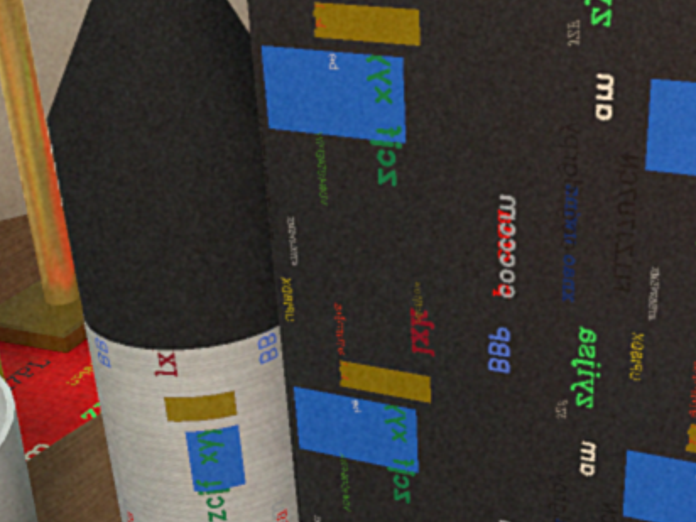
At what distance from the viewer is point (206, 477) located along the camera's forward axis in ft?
1.428

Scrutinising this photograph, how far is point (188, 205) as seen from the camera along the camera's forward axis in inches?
15.38

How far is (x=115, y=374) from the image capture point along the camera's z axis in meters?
0.428

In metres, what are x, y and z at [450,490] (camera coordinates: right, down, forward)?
(0.039, 0.087, 0.415)

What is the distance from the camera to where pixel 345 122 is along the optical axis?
373 mm

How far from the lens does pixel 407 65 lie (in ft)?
1.164

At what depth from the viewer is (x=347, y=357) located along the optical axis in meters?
0.412

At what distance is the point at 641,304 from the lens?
35.0 centimetres

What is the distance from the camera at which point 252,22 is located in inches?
14.74

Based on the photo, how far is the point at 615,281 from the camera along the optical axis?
0.351 m
